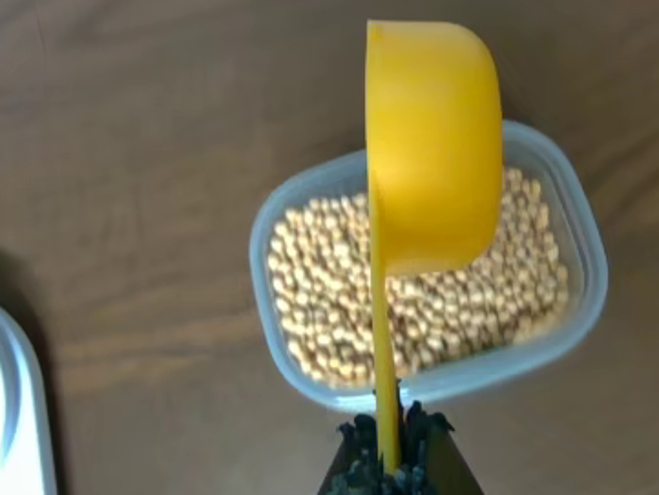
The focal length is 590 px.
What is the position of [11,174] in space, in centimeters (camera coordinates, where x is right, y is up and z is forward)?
(-20.8, 4.8, 40.9)

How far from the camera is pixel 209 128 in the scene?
392mm

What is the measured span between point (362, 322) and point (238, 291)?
0.108 meters

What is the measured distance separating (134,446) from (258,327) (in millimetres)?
98

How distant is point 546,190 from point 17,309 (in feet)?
1.059

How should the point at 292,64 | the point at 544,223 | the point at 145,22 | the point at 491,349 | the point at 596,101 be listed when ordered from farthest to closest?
the point at 145,22, the point at 292,64, the point at 596,101, the point at 544,223, the point at 491,349

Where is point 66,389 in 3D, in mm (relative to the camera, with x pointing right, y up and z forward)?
(-156, -85, 364)

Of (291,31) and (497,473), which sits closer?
(497,473)

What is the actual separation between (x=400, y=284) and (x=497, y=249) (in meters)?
0.052

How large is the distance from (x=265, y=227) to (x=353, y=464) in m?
0.207

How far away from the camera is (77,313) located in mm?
375

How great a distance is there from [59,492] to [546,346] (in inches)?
11.22

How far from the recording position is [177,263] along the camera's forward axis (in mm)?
371

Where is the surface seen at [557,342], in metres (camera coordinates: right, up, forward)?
(0.101, -0.042, 0.253)

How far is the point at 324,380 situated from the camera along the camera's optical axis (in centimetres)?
26.7

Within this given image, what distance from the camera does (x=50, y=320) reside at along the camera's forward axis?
0.377m

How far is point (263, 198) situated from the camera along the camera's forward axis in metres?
0.372

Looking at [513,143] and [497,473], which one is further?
[497,473]

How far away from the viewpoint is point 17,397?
339mm

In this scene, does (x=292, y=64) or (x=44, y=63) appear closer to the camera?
(x=292, y=64)

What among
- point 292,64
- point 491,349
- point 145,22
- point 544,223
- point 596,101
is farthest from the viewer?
point 145,22

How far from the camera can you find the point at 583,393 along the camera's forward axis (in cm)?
30.9

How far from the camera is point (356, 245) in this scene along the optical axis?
0.290m
